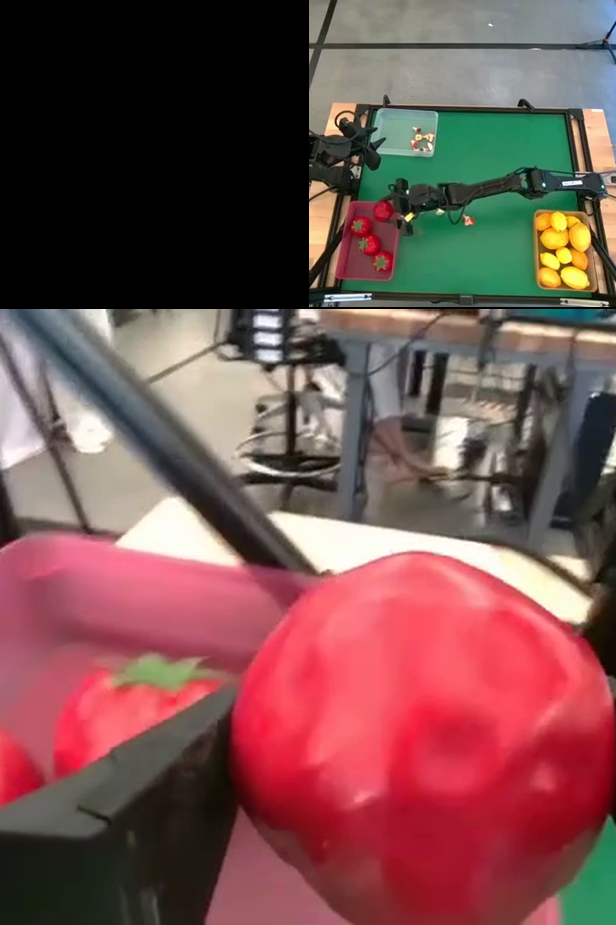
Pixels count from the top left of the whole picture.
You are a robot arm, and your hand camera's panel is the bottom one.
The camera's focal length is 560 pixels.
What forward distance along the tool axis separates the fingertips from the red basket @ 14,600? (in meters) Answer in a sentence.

Looking down the gripper's axis, the fingertips are behind the red basket @ 14,600 by 0.163 m.

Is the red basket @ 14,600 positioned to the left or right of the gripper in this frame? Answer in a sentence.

Relative to the gripper, the red basket @ 14,600 is on the left.

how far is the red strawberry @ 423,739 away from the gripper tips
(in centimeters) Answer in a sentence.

The distance from the fingertips to the red strawberry @ 423,739 is 3.6 cm.

